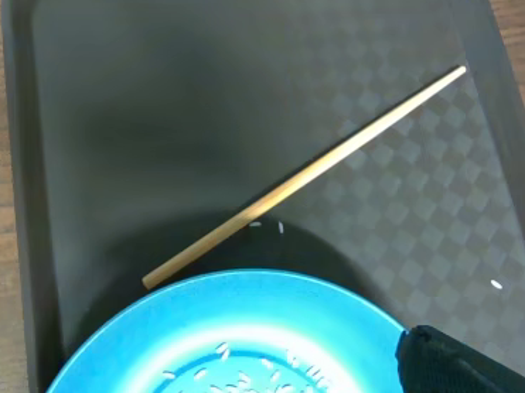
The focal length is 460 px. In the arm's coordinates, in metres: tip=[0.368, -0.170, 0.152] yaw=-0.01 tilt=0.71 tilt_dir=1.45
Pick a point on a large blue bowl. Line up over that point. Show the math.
Large blue bowl: pixel (239, 325)
Where the gripper would land: (167, 325)
Offset right in the image ≈ 0.038 m
Offset up in the image ≈ 0.000 m
Image right, in the arm's axes = (cos(yaw), sin(yaw)) = (cos(-0.01), sin(-0.01)) = (1.000, -0.010)
Image up, in the arm's axes = (-sin(yaw), cos(yaw)) = (0.010, 1.000)
Move = offset right × image right + offset up × image up = 0.038 × (1.000, -0.010) + 0.000 × (0.010, 1.000) = (0.038, 0.000) m
New position = tip + move = (0.368, -0.170) + (0.038, 0.000) = (0.406, -0.170) m
Length of the move = √(0.038² + 0.000²) = 0.038 m
Lined up to begin with (within 0.02 m)? 0.038 ≥ 0.02, so no
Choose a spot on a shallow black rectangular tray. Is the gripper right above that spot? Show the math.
Shallow black rectangular tray: pixel (191, 81)
Where the gripper would land: (167, 325)
Offset right in the image ≈ 0.012 m
Offset up in the image ≈ 0.142 m
Image right, in the arm's axes = (cos(yaw), sin(yaw)) = (cos(-0.01), sin(-0.01)) = (1.000, -0.010)
Image up, in the arm's axes = (-sin(yaw), cos(yaw)) = (0.010, 1.000)
Move = offset right × image right + offset up × image up = 0.012 × (1.000, -0.010) + 0.142 × (0.010, 1.000) = (0.013, 0.142) m
New position = tip + move = (0.368, -0.170) + (0.013, 0.142) = (0.381, -0.028) m
Length of the move = √(0.013² + 0.142²) = 0.143 m
Lined up (within 0.02 m)? 0.143 ≥ 0.02, so no
